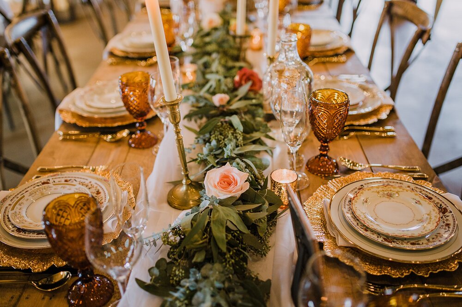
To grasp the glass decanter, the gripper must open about 4.3 in.
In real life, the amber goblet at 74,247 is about 6.8 in long.
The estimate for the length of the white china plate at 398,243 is 7.3 in.
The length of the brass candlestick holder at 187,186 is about 8.2 in.
